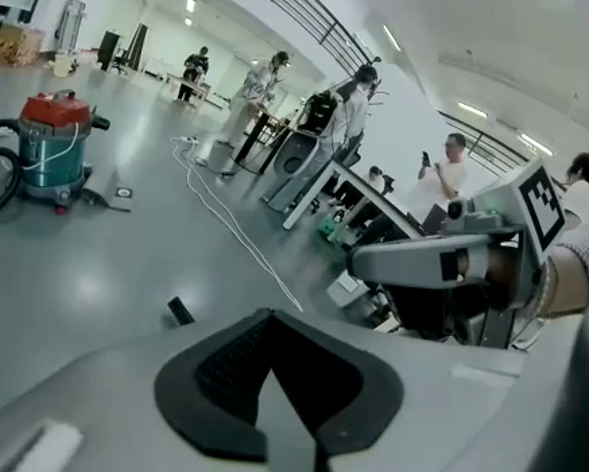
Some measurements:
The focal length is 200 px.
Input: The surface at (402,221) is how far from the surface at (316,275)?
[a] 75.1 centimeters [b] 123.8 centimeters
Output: a
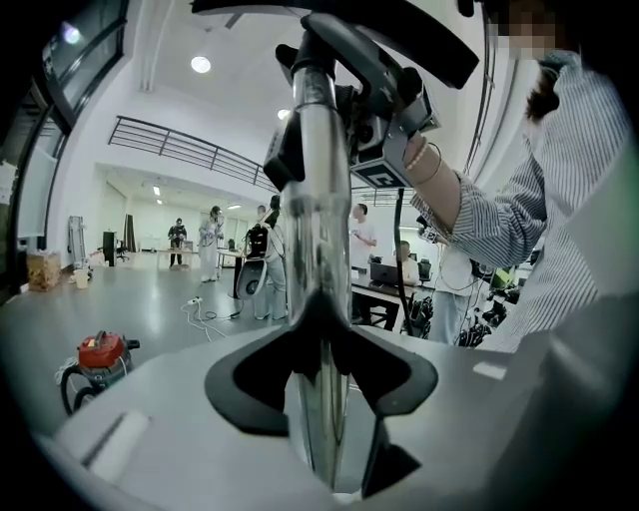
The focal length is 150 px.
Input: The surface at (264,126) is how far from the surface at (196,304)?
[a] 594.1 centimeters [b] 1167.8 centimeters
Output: a
